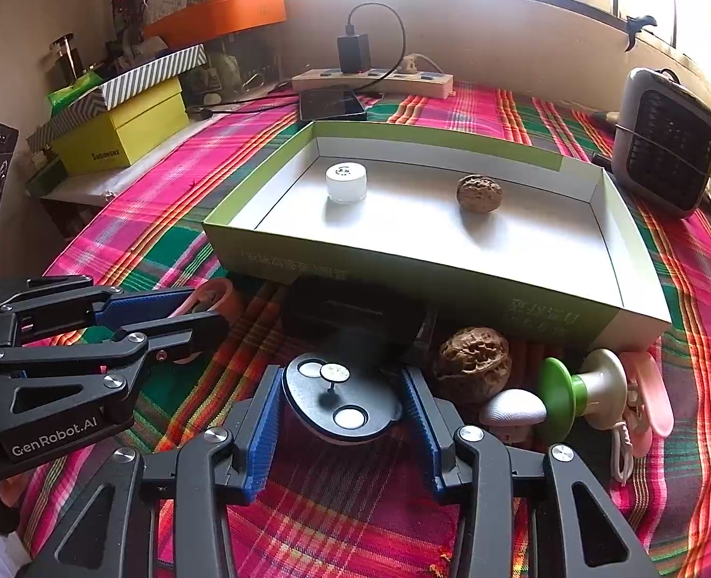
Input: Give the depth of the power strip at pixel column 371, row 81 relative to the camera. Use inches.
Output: 15.7in
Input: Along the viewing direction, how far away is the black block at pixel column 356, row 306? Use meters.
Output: 0.129m
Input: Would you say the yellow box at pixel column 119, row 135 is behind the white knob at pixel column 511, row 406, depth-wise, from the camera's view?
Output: Yep
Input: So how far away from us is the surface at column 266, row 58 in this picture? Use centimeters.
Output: 49.9cm
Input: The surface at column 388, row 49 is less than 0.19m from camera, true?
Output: Nope
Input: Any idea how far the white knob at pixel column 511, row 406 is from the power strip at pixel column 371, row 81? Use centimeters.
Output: 46.2cm
